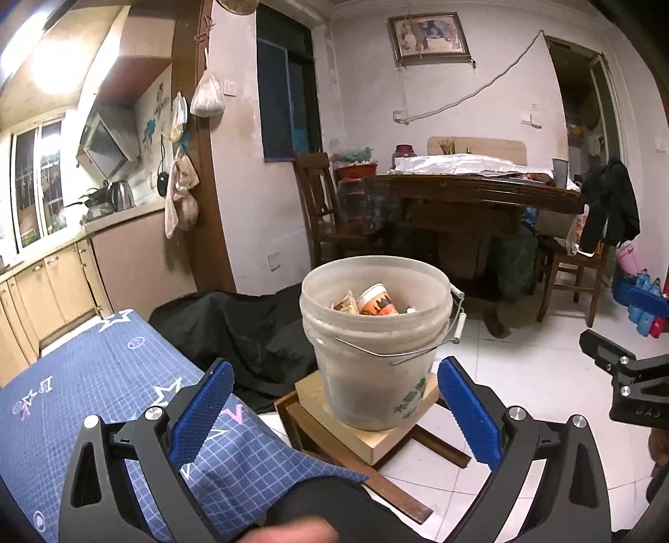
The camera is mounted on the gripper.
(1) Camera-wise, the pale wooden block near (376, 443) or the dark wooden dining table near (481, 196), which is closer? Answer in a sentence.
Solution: That's the pale wooden block.
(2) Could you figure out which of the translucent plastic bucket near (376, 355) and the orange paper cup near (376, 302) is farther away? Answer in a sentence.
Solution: The orange paper cup sits farther back.
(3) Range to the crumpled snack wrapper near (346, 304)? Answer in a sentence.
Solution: Its depth is about 450 millimetres.
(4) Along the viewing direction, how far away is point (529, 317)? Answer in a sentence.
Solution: The camera is 1112 millimetres from point (529, 317).
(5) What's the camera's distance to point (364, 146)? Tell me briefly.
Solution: Roughly 1778 millimetres.
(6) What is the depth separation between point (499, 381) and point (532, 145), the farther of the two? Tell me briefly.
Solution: Roughly 383 millimetres farther from the camera.
